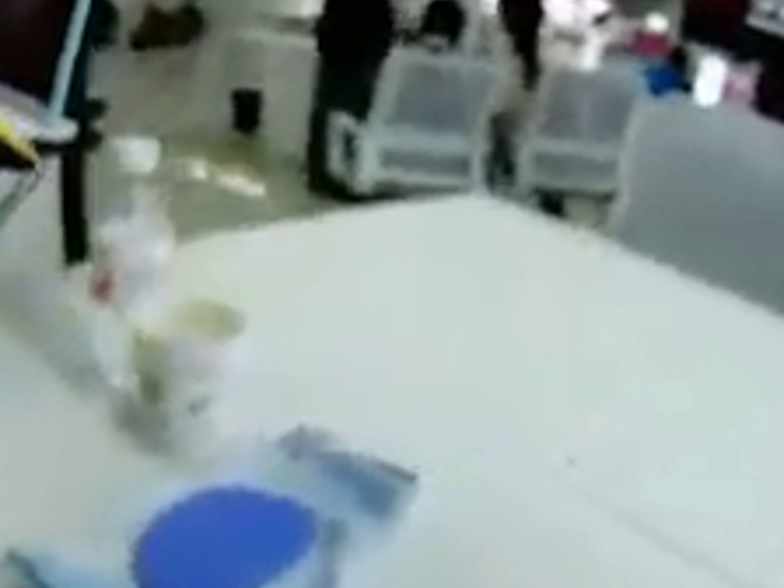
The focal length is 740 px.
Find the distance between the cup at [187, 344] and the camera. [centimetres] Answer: 43.2 cm
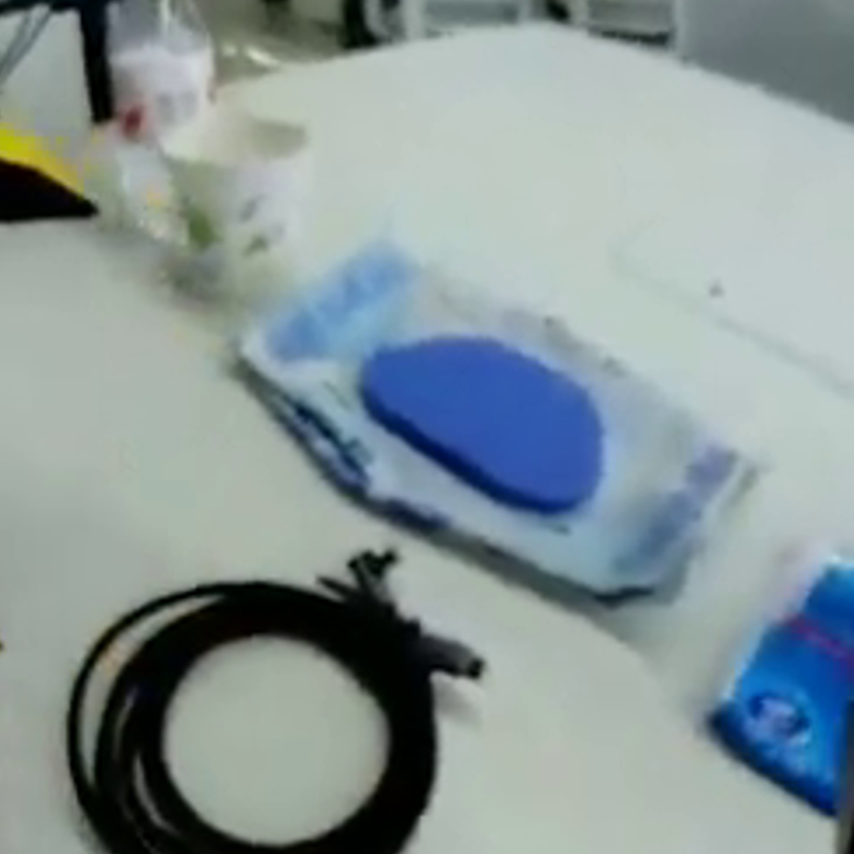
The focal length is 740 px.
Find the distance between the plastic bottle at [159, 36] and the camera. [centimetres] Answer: 36.3 cm
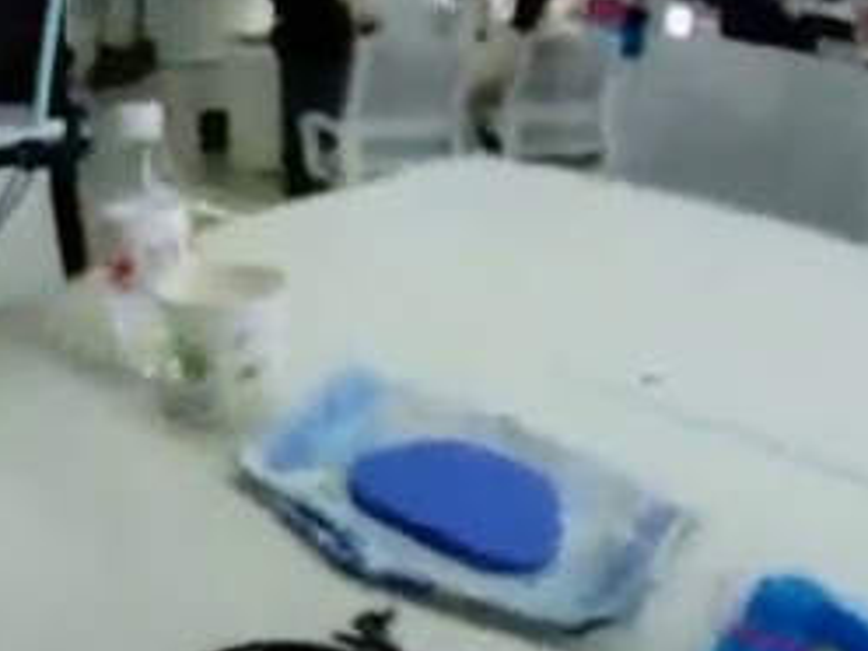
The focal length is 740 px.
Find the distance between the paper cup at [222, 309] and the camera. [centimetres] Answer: 38.1 cm
